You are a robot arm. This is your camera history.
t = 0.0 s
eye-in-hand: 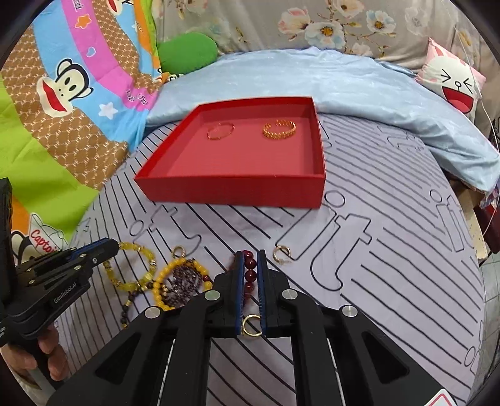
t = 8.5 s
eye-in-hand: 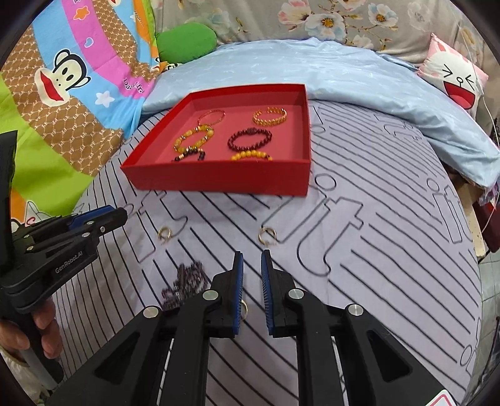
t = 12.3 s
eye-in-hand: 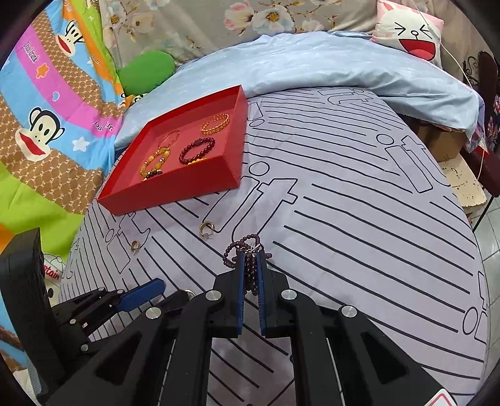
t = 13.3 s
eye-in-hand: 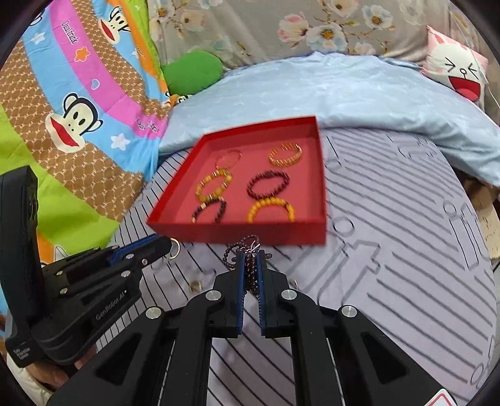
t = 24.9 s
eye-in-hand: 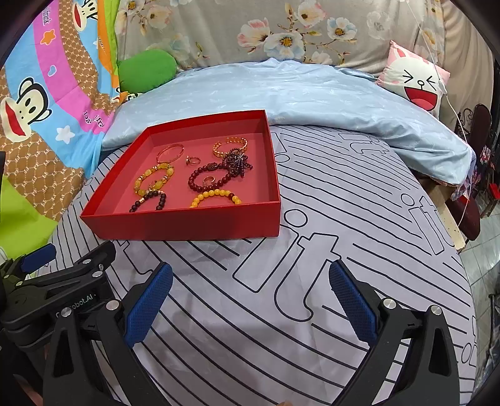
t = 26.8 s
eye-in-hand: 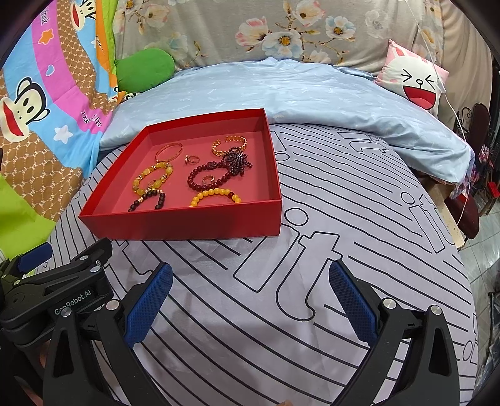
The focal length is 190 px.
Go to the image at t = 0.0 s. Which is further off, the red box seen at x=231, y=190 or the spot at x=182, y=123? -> It's the spot at x=182, y=123.
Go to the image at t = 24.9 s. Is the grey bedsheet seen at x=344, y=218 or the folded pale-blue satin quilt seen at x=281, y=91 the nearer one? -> The grey bedsheet is the nearer one.
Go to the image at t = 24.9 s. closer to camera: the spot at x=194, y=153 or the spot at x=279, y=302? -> The spot at x=279, y=302 is the nearer one.
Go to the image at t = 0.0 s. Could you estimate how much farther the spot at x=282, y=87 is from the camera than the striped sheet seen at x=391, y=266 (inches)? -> Around 9.7 inches, I think.
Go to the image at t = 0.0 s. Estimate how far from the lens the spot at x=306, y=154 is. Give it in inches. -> About 10.8 inches.
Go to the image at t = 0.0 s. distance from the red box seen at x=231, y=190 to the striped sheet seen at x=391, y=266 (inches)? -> My estimate is 7.5 inches.
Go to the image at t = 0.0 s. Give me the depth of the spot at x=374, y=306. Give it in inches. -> Roughly 5.3 inches from the viewpoint.
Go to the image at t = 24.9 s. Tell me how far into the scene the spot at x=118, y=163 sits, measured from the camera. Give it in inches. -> The camera is 9.8 inches from the spot at x=118, y=163.
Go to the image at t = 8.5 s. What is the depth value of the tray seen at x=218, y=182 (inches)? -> 8.3 inches.
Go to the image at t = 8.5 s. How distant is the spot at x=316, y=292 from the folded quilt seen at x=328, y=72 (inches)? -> I'd say 20.4 inches.
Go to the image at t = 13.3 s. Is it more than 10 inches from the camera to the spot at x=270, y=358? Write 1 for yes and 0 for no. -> 0
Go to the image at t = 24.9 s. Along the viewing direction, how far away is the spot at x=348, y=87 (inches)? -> I'd say 21.2 inches.
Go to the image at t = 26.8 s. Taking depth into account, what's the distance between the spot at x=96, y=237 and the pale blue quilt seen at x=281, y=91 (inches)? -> They're about 20.8 inches apart.
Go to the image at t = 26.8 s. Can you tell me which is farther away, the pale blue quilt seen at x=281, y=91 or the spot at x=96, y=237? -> The pale blue quilt seen at x=281, y=91, it's more distant.
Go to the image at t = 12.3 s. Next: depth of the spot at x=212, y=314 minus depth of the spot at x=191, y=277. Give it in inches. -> I'd say -4.3 inches.
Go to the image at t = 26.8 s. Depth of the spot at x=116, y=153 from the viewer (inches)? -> I'd estimate 14.5 inches.
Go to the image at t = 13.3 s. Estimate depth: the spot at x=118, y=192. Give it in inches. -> It's about 16.7 inches away.
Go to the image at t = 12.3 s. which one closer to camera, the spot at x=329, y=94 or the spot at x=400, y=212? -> Closer: the spot at x=400, y=212
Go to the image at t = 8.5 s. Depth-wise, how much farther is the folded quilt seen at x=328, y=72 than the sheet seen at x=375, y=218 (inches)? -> Estimated 8.3 inches.
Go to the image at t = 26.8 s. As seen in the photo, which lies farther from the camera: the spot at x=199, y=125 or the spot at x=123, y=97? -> The spot at x=123, y=97, I'd say.
